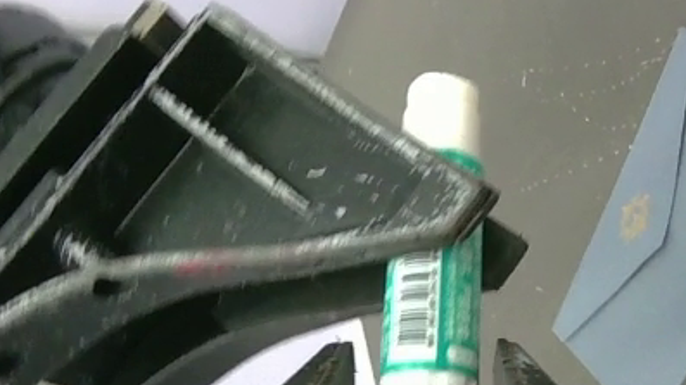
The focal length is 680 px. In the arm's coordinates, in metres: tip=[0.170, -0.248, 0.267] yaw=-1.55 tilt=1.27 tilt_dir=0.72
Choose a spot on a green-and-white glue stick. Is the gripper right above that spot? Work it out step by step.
Green-and-white glue stick: pixel (432, 289)
Where the gripper would land: right of the picture
Gap right in the picture ~ 0.020 m (measured in the arm's xy plane; from this camera angle, the point appears left of the landing spot)
Gap up in the picture ~ 0.018 m
Picture right, in the arm's axes = (cos(yaw), sin(yaw)) = (cos(-1.55), sin(-1.55)) = (0.021, -1.000)
Picture up, in the arm's axes = (-sin(yaw), cos(yaw)) = (1.000, 0.021)
Move = gap right * picture right + gap up * picture up = 0.020 * (0.021, -1.000) + 0.018 * (1.000, 0.021) = (0.018, -0.020) m
Target = tip + move = (0.170, -0.248) + (0.018, -0.020) = (0.188, -0.268) m
Length of the move = sqrt(0.018**2 + (-0.020)**2) = 0.027 m
Lined up (within 0.02 m)? 0.027 >= 0.02, so no
